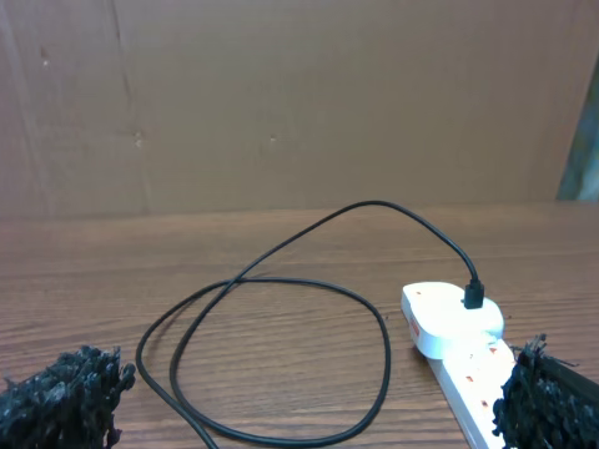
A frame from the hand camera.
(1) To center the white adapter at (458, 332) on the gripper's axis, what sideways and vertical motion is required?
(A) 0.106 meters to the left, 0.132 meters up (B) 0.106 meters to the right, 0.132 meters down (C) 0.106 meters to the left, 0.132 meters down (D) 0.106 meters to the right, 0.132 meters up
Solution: (B)
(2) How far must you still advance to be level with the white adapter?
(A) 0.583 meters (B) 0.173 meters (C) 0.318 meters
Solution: (B)
